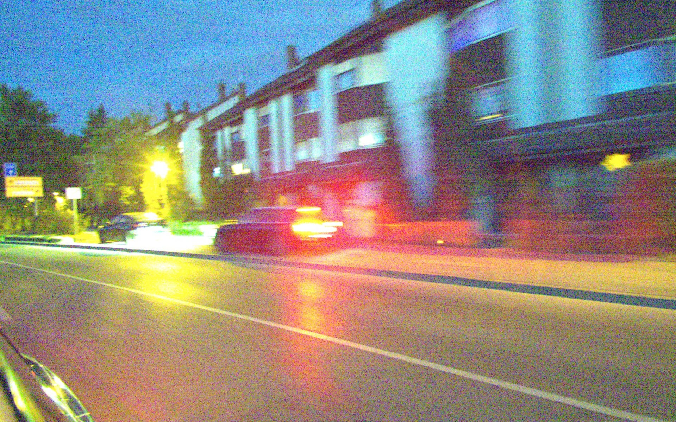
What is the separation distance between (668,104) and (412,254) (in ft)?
22.7

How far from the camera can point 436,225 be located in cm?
1033

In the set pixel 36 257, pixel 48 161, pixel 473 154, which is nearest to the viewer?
pixel 473 154

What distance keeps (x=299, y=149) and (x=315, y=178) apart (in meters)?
6.42

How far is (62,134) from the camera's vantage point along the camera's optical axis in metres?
29.5

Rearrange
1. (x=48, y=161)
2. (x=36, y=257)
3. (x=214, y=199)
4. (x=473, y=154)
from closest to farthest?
(x=473, y=154) < (x=36, y=257) < (x=214, y=199) < (x=48, y=161)

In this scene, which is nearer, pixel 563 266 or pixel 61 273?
pixel 563 266

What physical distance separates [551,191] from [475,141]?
10.00ft

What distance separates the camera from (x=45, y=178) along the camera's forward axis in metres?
27.8

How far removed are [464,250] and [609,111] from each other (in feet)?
16.8

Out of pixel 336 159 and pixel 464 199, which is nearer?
pixel 464 199

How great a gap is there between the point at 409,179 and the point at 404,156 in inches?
27.8

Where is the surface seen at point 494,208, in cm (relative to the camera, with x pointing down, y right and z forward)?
(-4, 553, 1200)

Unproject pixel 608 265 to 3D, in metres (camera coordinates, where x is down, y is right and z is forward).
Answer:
(1.08, 5.52, 7.02)

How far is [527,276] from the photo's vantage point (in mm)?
6532

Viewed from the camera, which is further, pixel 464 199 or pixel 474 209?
pixel 474 209

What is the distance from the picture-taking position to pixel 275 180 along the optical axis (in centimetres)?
2102

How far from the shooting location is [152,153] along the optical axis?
94.3 feet

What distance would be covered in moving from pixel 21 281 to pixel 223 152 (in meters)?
21.0

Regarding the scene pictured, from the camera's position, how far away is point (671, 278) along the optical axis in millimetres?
5865

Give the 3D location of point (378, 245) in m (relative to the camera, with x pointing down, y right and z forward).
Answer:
(1.14, 1.51, 11.55)

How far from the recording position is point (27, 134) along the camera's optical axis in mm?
27910

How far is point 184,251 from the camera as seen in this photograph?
1310 cm
